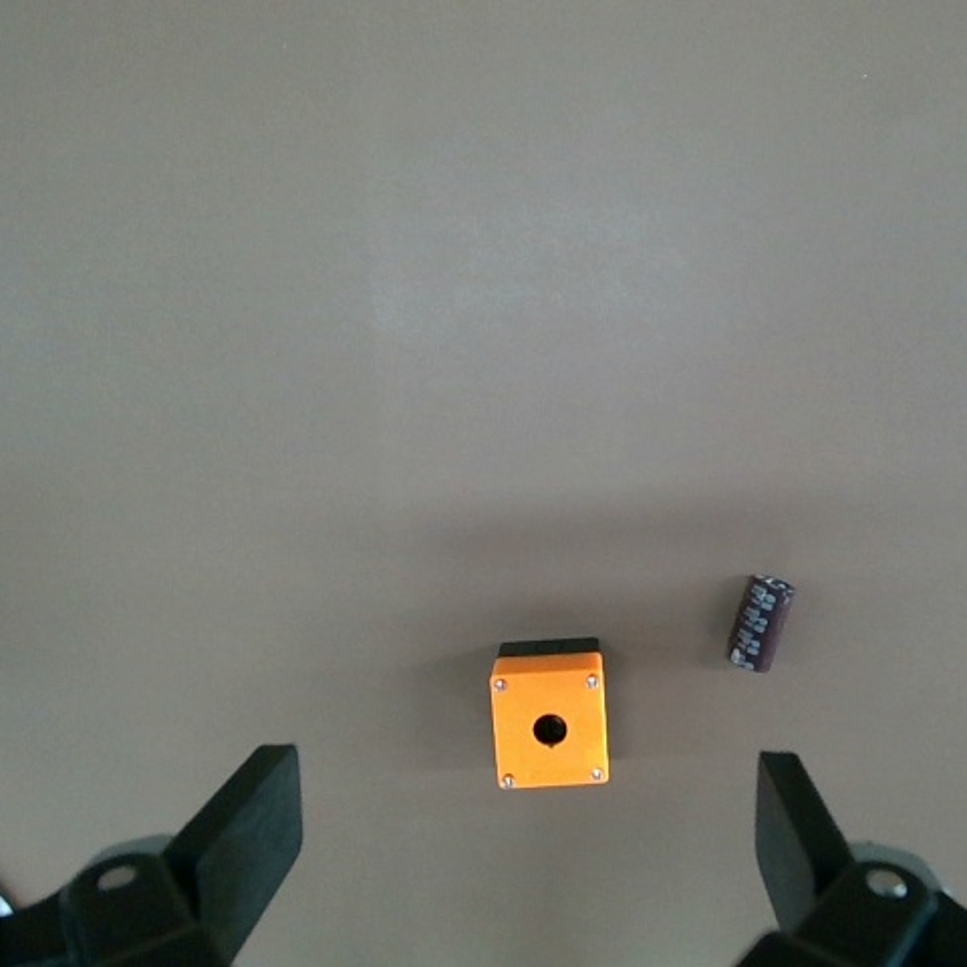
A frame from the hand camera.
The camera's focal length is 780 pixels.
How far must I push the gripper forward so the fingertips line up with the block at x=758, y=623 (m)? 0.361
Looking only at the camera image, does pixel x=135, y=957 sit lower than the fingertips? yes
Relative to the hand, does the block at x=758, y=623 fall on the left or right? right
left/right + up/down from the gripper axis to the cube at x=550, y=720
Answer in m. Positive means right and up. (-0.010, -0.137)
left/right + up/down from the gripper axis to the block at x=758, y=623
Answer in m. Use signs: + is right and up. (0.131, -0.076)
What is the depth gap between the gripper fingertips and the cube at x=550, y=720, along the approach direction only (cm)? 34.3
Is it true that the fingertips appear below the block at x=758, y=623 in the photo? yes
